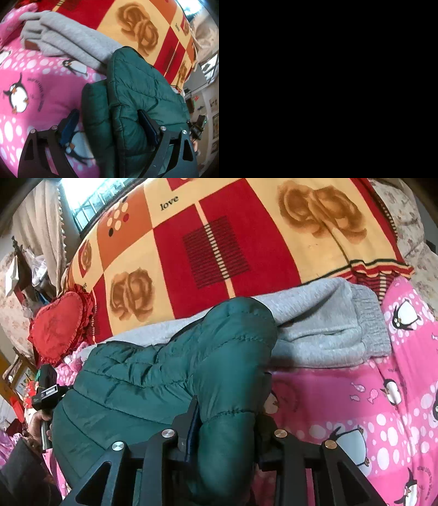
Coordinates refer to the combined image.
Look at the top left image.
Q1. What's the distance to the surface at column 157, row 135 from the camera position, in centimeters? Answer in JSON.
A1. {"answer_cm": 6.4}

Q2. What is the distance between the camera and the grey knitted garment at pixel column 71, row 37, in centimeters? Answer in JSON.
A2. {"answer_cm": 11.1}

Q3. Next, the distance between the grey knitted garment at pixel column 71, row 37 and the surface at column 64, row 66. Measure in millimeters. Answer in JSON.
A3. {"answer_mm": 53}

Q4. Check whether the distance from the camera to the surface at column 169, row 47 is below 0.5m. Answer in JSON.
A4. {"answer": true}

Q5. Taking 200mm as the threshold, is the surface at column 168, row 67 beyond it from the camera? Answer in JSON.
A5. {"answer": true}

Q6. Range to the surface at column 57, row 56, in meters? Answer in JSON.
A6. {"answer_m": 0.134}

